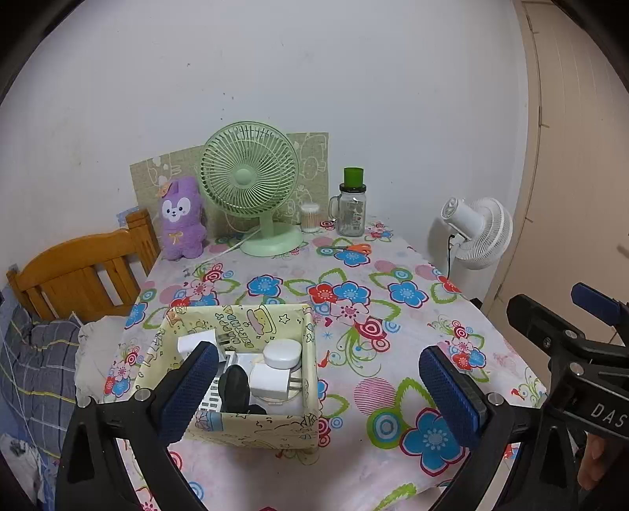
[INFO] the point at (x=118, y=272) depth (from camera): 609 mm
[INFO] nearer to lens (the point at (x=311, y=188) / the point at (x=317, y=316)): The point at (x=317, y=316)
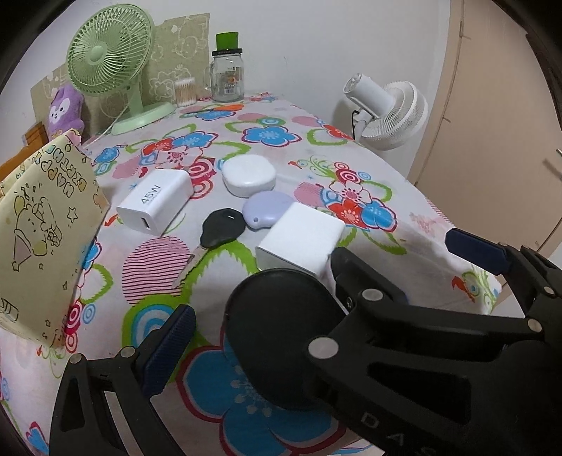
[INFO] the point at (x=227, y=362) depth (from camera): 98 mm
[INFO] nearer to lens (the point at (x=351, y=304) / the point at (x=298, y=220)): The point at (x=351, y=304)
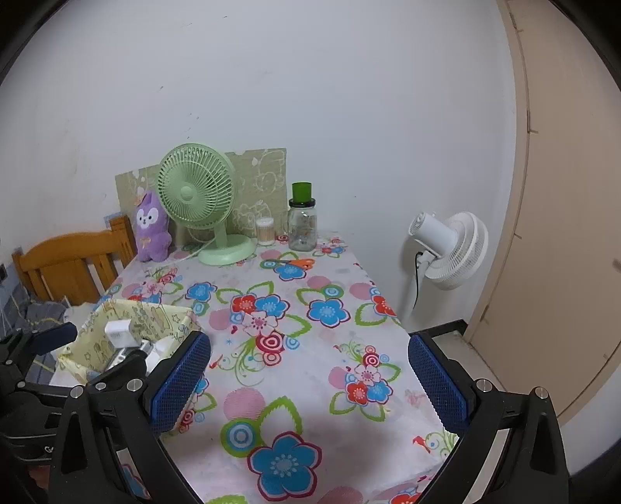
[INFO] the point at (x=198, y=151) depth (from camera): 439 mm
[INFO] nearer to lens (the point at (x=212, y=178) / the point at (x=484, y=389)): The point at (x=484, y=389)
